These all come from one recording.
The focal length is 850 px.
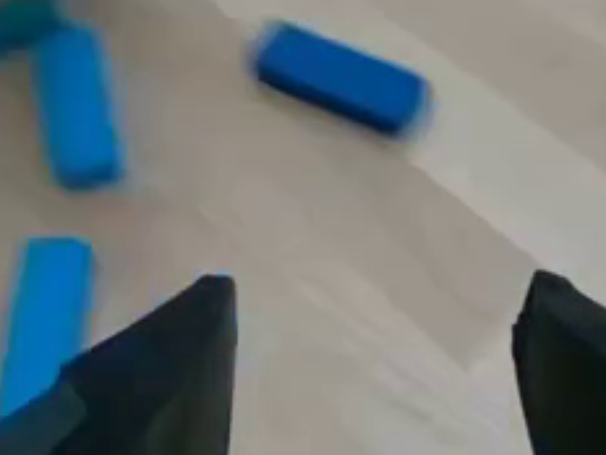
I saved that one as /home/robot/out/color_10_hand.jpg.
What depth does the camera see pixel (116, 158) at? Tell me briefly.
0.337 m.
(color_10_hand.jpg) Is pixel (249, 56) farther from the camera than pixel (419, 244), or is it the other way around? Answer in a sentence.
I think pixel (249, 56).
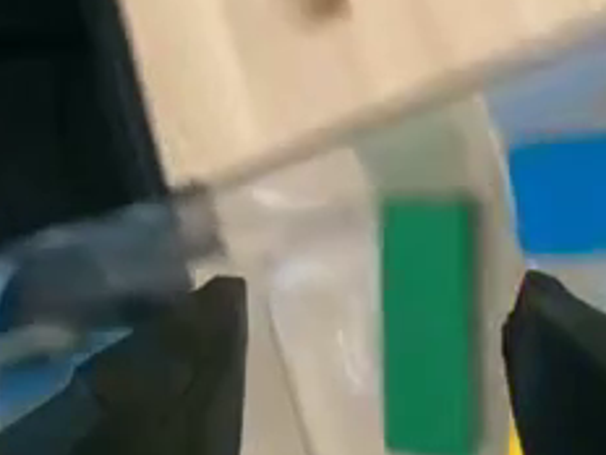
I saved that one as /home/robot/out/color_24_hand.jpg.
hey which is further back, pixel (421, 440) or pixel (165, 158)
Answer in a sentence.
It's pixel (165, 158).
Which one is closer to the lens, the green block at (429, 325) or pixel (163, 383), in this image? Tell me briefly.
Going with pixel (163, 383).
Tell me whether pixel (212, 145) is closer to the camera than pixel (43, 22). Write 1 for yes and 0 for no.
1
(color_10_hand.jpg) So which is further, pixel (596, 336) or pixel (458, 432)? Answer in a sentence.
I'd go with pixel (458, 432).
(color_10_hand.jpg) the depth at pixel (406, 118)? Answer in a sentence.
The depth is 0.328 m.
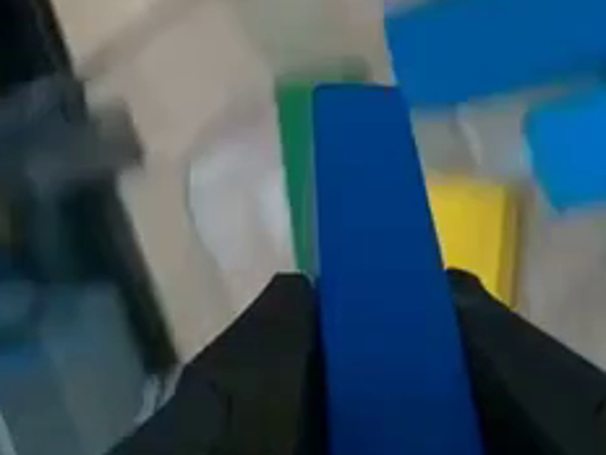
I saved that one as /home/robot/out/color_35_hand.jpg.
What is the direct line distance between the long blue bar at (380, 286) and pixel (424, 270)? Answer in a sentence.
It comes to 0.006 m.
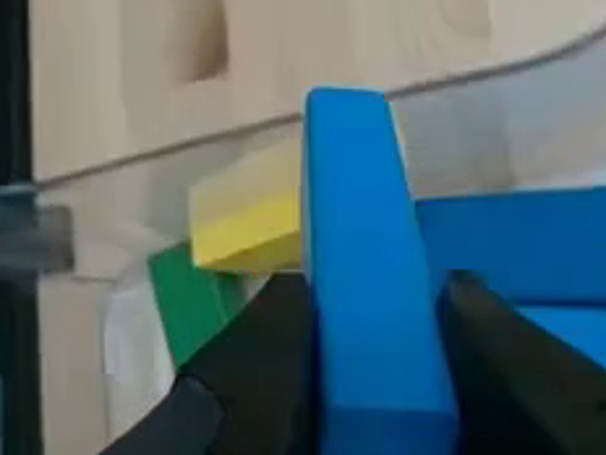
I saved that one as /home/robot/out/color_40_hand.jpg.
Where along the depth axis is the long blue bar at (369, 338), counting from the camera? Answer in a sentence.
The depth is 0.092 m.
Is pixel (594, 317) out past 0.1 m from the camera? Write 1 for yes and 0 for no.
1
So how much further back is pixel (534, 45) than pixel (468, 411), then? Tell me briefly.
by 0.174 m
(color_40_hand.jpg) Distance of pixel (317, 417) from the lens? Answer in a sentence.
It's roughly 0.083 m from the lens.
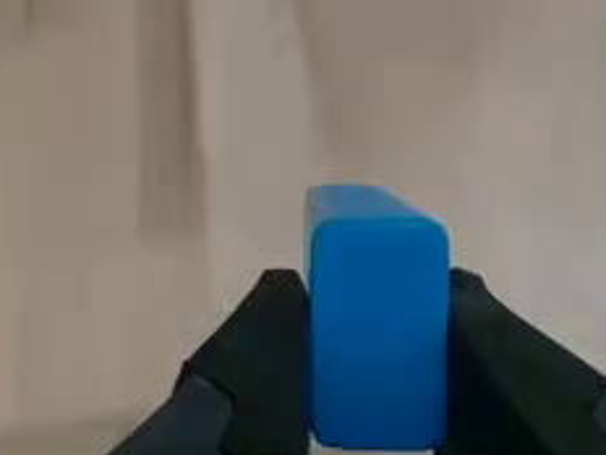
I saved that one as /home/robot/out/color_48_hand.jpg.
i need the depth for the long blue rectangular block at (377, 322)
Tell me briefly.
0.092 m or so.
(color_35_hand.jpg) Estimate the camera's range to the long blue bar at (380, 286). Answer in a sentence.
It's 0.090 m away.
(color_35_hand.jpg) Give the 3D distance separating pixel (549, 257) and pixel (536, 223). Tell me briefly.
Roughly 0.010 m in a straight line.
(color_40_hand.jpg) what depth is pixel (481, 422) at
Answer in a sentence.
It's 0.082 m away.
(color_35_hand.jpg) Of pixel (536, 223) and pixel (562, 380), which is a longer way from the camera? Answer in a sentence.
I'd go with pixel (536, 223).
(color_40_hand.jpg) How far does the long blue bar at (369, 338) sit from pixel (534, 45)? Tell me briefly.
Somewhere around 0.193 m.
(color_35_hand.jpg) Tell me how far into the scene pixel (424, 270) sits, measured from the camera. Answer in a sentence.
Its depth is about 0.092 m.
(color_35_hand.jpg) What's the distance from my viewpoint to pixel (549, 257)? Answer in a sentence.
It's about 0.243 m away.
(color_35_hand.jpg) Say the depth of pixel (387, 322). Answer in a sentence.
I'd estimate 0.085 m.
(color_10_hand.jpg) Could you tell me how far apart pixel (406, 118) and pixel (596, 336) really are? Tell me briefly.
Approximately 0.248 m.
